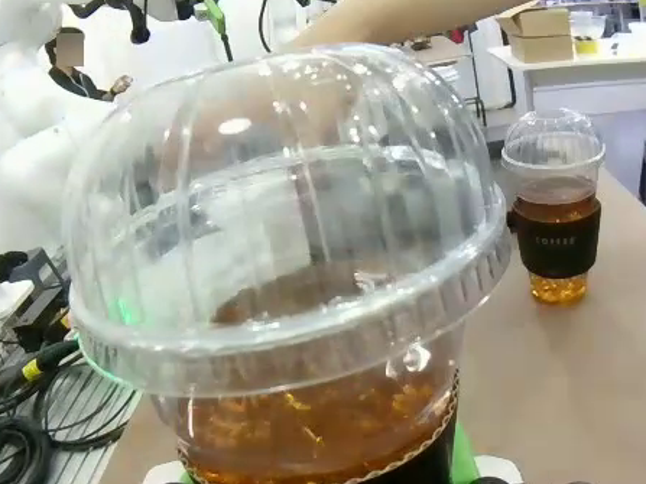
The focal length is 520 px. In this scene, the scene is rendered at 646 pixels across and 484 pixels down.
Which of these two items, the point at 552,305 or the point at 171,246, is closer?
the point at 171,246

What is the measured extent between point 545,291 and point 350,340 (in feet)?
1.439

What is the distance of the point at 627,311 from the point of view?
0.425 m

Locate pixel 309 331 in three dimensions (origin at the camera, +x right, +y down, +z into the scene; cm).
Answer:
(-0.2, 1.3, 7.5)

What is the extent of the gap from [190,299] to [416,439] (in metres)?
0.048

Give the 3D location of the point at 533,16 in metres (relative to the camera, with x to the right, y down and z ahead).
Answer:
(0.705, -0.776, 1.572)

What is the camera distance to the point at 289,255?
8.0cm

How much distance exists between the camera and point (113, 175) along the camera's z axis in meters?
0.086

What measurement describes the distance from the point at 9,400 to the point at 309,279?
88.2 cm

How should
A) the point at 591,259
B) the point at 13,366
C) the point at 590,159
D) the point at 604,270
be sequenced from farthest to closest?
the point at 13,366 → the point at 604,270 → the point at 591,259 → the point at 590,159

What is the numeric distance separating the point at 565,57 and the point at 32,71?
161.9cm

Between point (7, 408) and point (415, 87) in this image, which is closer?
point (415, 87)

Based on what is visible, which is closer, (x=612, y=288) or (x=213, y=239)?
(x=213, y=239)

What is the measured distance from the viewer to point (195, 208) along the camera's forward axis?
0.266 ft

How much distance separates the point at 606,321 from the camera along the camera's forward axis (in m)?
0.421

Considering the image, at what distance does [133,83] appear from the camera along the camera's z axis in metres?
2.593

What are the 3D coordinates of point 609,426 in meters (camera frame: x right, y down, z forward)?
(0.204, 0.130, 0.319)

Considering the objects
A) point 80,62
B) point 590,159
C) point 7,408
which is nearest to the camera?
point 590,159

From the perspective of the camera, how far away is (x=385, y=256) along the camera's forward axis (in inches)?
3.20

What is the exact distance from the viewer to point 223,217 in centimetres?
8.1

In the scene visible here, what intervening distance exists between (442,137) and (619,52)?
1956 millimetres

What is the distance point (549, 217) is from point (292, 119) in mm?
384

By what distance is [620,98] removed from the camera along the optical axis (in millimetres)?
3961
